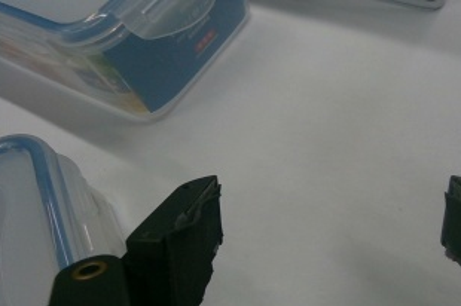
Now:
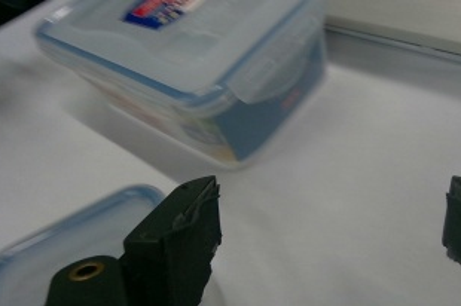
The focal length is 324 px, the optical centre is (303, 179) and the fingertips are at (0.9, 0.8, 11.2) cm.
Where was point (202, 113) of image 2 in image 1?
[89, 49]
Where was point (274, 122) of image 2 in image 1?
[188, 67]
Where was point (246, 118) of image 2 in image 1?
[150, 60]
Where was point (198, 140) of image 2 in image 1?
[97, 88]
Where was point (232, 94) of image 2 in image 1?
[123, 26]
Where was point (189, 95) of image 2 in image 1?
[68, 27]
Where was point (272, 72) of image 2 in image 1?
[174, 3]
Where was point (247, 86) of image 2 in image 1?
[143, 19]
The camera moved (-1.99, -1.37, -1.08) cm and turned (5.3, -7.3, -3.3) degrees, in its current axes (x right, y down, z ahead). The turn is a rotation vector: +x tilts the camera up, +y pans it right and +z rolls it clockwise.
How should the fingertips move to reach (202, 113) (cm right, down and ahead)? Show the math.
Same point in image 1: (89, 49)
Lens distortion: small
Corrected for the turn = (89, 49) rotated by (-5.3, 7.3, 3.3) degrees = (156, 80)
Parallax in x = 156 − 202 = -46 px
Pixels from centre = 156 − 303 = -147 px
Depth = (focal length × move right − pixels from centre × move ahead) / parallax = (324 × (-1.99) − (-147) × (-1.08)) / (-46) = (-644.76 − 158.76) / (-46) = -803.52 / (-46) = 17.5 cm
Right of the camera = (x − centre x) × depth / focal length = (202 − 303) × 17.5 / 324 = -5.5 cm
Down from the camera = (y − centre y) × depth / focal length = (113 − 179) × 17.5 / 324 = -3.6 cm
Offset = (right, down, depth) − fingertips = (-5.5, -3.6, 17.5) − (0.9, 0.8, 11.2) = (-6.4, -4.4, 6.3) cm
If I closed now, would that point be between the fingertips? no
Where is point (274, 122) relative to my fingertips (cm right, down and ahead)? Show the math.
Same point in image 1: (188, 67)
Lens distortion: small
Corrected for the turn = (188, 67) rotated by (-5.3, 7.3, 3.3) degrees = (240, 98)
Parallax in x = 240 − 274 = -34 px
Pixels from centre = 240 − 303 = -63 px
Depth = (focal length × move right − pixels from centre × move ahead) / parallax = (324 × (-1.99) − (-63) × (-1.08)) / (-34) = (-644.76 − 68.04) / (-34) = -712.8 / (-34) = 21.0 cm
Right of the camera = (x − centre x) × depth / focal length = (274 − 303) × 21.0 / 324 = -1.9 cm
Down from the camera = (y − centre y) × depth / focal length = (122 − 179) × 21.0 / 324 = -3.7 cm
Offset = (right, down, depth) − fingertips = (-1.9, -3.7, 21.0) − (0.9, 0.8, 11.2) = (-2.8, -4.5, 9.8) cm
If I closed now, would that point be between the fingertips? no
